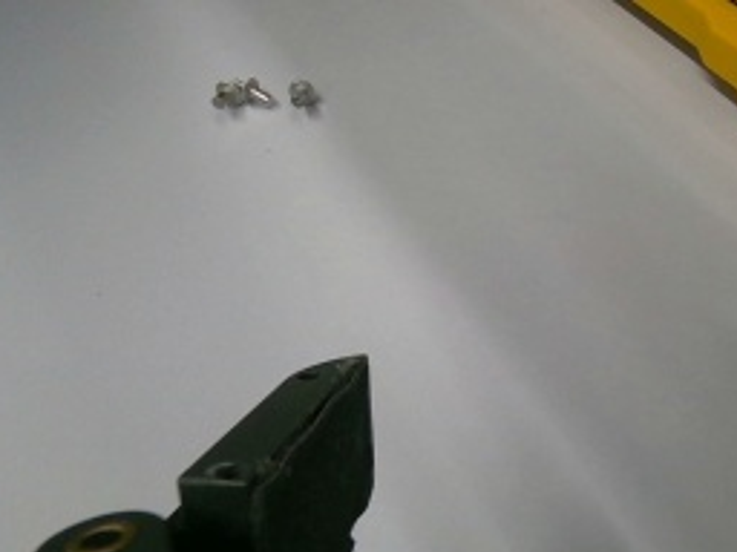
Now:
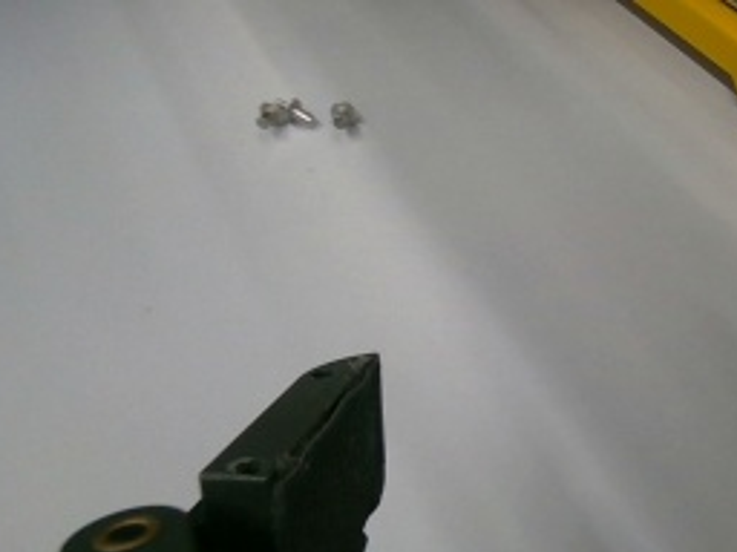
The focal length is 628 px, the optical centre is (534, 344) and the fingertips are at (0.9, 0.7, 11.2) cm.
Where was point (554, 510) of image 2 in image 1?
[539, 508]
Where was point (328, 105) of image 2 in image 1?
[286, 84]
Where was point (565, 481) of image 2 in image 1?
[552, 480]
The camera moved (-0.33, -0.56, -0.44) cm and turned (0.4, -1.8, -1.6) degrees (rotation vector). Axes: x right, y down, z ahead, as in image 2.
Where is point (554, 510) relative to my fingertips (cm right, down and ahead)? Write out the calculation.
In image 1: (539, 508)
Lens distortion: small
With the camera's turn undone = (539, 508) rotated by (-0.4, 1.8, 1.6) degrees = (554, 513)
Disparity in y = 513 - 510 = 3 px, too small to triangulate
Depth ≈ 16.8 cm
Right of the camera = (x - centre x) × depth / focal length = (554 - 534) × 16.8 / 628 = 0.5 cm
Down from the camera = (y - centre y) × depth / focal length = (510 - 344) × 16.8 / 628 = 4.4 cm
Offset = (right, down, depth) - fingertips = (0.5, 4.4, 16.8) - (0.9, 0.7, 11.2) = (-0.4, 3.7, 5.6) cm
Between the fingers? no
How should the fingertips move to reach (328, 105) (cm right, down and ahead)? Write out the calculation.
In image 1: (286, 84)
Lens distortion: small
With the camera's turn undone = (286, 84) rotated by (-0.4, 1.8, 1.6) degrees = (316, 86)
Disparity in y = 86 - 105 = -19 px
Pixels from centre = 86 - 344 = -258 px
Depth = (focal length × move down - pixels from centre × move ahead) / disparity = (628 × (-0.56) - (-258) × (-0.44)) / (-19) = (-351.68 - 113.52) / (-19) = -465.2 / (-19) = 24.5 cm
Right of the camera = (x - centre x) × depth / focal length = (328 - 534) × 24.5 / 628 = -8.0 cm
Down from the camera = (y - centre y) × depth / focal length = (105 - 344) × 24.5 / 628 = -9.3 cm
Offset = (right, down, depth) - fingertips = (-8.0, -9.3, 24.5) - (0.9, 0.7, 11.2) = (-8.9, -10.0, 13.3) cm
Between the fingers? no
